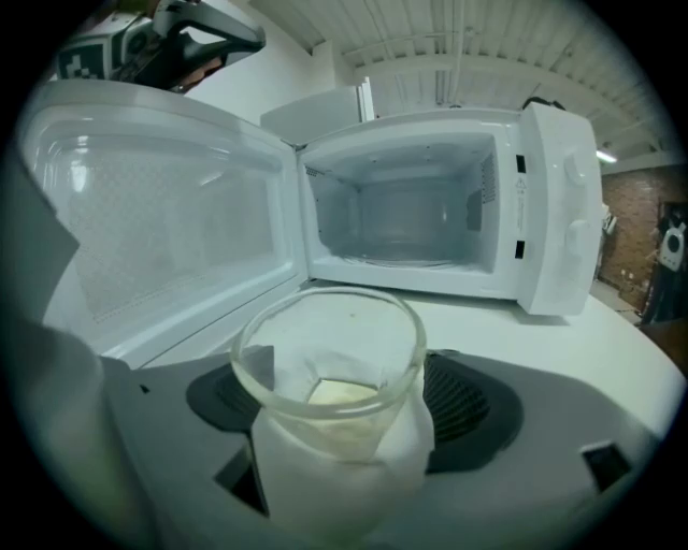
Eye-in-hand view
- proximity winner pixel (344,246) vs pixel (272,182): pixel (272,182)
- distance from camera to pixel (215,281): 161 mm
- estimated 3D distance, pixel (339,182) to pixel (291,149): 153 mm
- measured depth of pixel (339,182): 359 mm
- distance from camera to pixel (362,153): 223 mm
